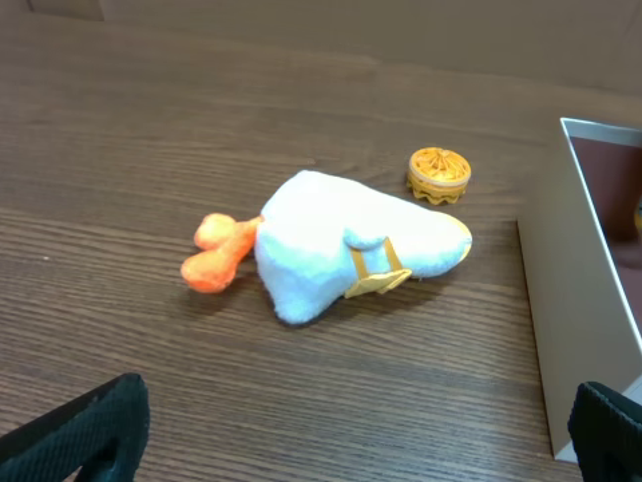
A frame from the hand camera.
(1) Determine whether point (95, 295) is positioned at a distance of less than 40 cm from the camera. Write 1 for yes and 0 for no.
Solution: 1
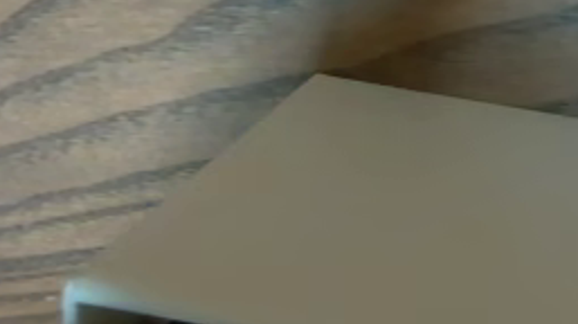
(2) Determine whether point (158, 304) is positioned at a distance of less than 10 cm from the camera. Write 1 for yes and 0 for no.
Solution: 1
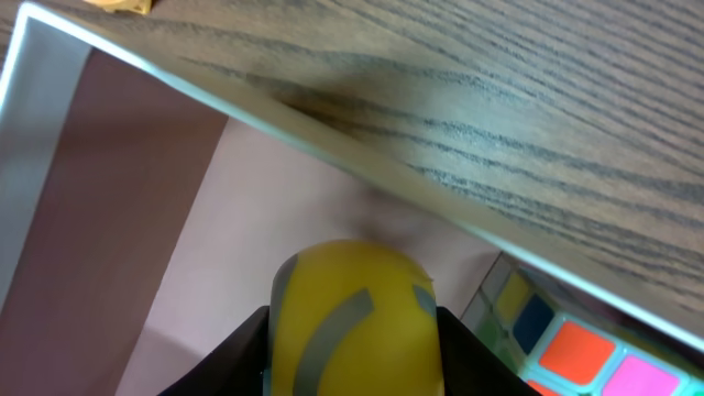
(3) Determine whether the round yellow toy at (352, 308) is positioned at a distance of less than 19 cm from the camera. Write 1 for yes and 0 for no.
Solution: 1
